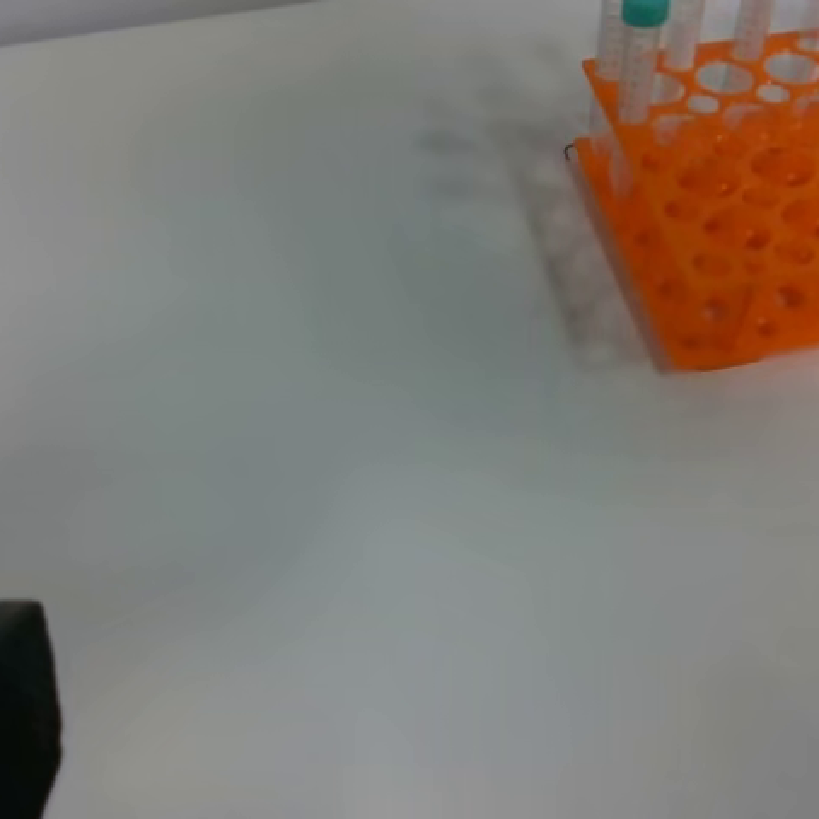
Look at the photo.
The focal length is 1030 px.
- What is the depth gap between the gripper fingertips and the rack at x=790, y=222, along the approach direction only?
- around 34.8cm
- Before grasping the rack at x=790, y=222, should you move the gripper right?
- yep
